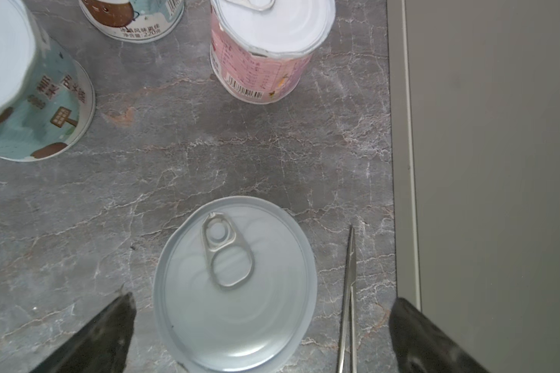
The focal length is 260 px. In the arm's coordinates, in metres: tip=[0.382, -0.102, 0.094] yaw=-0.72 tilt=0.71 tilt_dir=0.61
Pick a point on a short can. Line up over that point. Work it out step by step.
Short can: at (234, 293)
Where the gripper would land: (247, 292)
Offset right in the image ~ -0.006 m
Offset up in the image ~ 0.000 m
Image right, in the arm's axes = (cos(yaw), sin(yaw)) = (cos(-0.72), sin(-0.72)) = (0.752, -0.659)
Image up, in the arm's axes = (-sin(yaw), cos(yaw)) = (0.659, 0.752)
Move = offset right * image right + offset up * image up = -0.006 * (0.752, -0.659) + 0.000 * (0.659, 0.752) = (-0.005, 0.004) m
New position = tip + move = (0.382, -0.102) + (-0.005, 0.004) = (0.377, -0.098) m
Length of the move = sqrt((-0.005)**2 + 0.004**2) = 0.006 m
Lined up to begin with (within 0.02 m)? 0.006 < 0.02, so yes
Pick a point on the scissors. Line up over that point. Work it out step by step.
Scissors: at (348, 293)
Where the gripper would land: (247, 292)
Offset right in the image ~ 0.084 m
Offset up in the image ~ -0.018 m
Image right, in the arm's axes = (cos(yaw), sin(yaw)) = (cos(-0.72), sin(-0.72)) = (0.752, -0.659)
Image up, in the arm's axes = (-sin(yaw), cos(yaw)) = (0.659, 0.752)
Move = offset right * image right + offset up * image up = 0.084 * (0.752, -0.659) + (-0.018) * (0.659, 0.752) = (0.051, -0.069) m
New position = tip + move = (0.382, -0.102) + (0.051, -0.069) = (0.433, -0.171) m
Length of the move = sqrt(0.051**2 + (-0.069)**2) = 0.086 m
Lined up to begin with (within 0.02 m)? 0.086 >= 0.02, so no
